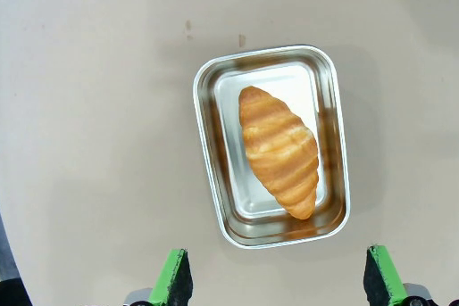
The golden-brown ridged croissant roll less wide than 9 cm?
[1] No
[2] Yes

2

Give me the depth of the golden-brown ridged croissant roll.
[1] 30 cm
[2] 16 cm

1

Figure out the length of the golden-brown ridged croissant roll.
[1] 5 cm
[2] 8 cm
[3] 13 cm
[4] 3 cm

3

